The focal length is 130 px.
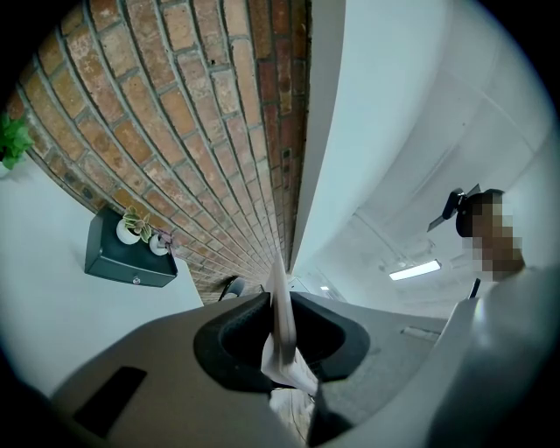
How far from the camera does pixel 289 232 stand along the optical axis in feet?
4.000

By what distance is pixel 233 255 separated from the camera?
863 mm

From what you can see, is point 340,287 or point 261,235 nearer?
point 261,235

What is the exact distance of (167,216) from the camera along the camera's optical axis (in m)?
0.364

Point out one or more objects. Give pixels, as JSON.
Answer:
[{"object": "calculator", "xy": [281, 320]}]

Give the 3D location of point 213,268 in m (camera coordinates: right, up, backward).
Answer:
(-0.432, -0.292, -0.810)

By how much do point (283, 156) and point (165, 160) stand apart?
0.413 metres

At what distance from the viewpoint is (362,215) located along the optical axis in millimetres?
2117

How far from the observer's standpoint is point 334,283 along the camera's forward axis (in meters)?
3.129

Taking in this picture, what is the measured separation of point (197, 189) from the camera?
14.94 inches

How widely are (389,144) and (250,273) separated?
187.6 centimetres

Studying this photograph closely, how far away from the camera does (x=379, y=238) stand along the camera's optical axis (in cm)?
200.9

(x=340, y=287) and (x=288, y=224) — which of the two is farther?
(x=340, y=287)

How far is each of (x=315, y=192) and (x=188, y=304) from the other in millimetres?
708

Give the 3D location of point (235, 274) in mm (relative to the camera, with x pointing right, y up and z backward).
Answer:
(-398, -464, -1159)

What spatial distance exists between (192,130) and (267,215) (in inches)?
22.36

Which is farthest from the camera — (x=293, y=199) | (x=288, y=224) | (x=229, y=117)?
(x=288, y=224)

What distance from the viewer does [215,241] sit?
0.633 metres
